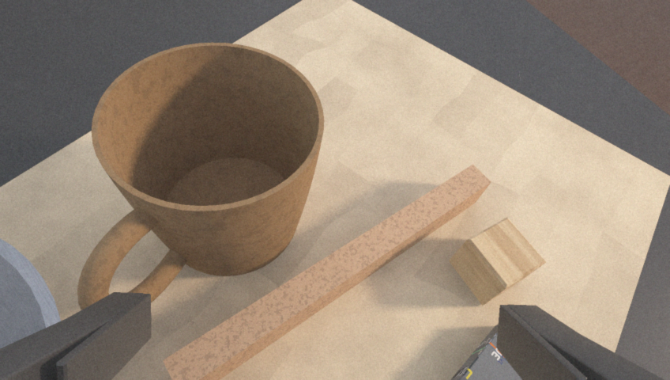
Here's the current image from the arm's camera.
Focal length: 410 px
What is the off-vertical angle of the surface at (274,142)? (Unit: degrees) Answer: 7 degrees
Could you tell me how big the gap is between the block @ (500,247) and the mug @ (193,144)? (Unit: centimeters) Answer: 8.5 cm
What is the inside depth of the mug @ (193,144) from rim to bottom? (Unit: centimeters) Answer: 7.7 cm
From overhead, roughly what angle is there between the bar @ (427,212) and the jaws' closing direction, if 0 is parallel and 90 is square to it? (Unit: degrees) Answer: 38 degrees
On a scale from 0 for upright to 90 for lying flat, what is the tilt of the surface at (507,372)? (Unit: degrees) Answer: 90 degrees
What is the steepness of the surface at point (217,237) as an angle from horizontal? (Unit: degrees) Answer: 86 degrees
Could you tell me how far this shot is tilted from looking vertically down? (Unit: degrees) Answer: 34 degrees
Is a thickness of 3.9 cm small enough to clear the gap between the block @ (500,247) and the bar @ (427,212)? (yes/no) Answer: no
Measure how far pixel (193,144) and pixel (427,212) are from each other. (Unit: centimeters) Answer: 13.6 cm
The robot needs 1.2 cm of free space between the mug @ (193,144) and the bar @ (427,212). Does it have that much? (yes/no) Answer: yes
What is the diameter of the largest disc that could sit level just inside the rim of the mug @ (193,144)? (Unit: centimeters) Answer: 8.7 cm
